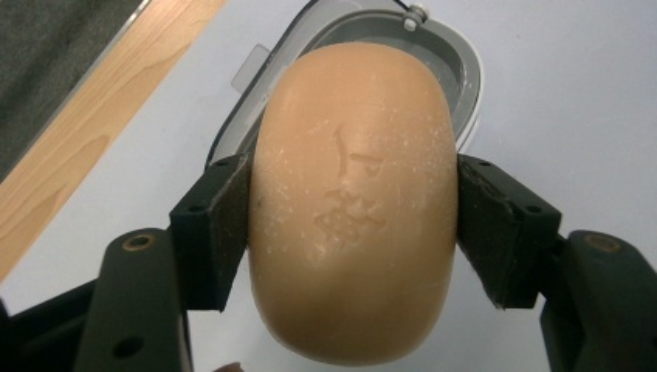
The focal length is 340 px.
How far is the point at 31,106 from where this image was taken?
0.92m

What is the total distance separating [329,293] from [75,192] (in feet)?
0.67

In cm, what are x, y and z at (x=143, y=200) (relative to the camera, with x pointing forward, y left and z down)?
(20.2, 11.2, 0.9)

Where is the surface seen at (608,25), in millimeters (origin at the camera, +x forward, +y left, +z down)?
(183, -153, -88)

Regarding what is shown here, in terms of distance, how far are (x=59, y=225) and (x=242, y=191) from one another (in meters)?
0.19

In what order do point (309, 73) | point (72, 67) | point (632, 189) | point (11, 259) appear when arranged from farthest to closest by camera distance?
point (72, 67), point (11, 259), point (632, 189), point (309, 73)

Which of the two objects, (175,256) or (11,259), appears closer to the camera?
(175,256)

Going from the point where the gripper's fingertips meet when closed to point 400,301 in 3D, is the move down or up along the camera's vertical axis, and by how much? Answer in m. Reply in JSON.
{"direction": "down", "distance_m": 0.032}

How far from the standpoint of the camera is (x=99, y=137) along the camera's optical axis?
228 mm

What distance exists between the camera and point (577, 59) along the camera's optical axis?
0.18 metres

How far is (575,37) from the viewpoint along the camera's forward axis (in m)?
0.18

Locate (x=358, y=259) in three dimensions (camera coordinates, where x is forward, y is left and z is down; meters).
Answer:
(0.078, -0.007, 0.017)

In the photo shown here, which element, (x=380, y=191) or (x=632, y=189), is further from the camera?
(x=632, y=189)

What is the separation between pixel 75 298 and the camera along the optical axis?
67mm

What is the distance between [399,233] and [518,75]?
0.511ft

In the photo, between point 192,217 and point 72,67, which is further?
point 72,67

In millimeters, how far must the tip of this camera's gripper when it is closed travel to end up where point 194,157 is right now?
127

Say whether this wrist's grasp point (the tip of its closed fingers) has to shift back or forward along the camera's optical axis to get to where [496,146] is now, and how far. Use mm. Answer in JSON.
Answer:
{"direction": "forward", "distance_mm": 74}

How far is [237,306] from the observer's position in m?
0.19

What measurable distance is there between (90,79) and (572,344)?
0.30 metres

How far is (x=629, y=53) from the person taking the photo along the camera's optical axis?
0.18 metres

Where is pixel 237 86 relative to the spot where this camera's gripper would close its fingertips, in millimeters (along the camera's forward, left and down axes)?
(95, 60, -56)

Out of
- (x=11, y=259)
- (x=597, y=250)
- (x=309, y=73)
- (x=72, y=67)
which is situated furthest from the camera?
(x=72, y=67)

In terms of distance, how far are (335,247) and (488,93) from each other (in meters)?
0.15

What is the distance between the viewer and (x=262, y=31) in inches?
8.10

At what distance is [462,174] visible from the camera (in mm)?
95

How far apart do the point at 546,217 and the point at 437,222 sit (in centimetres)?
2.4
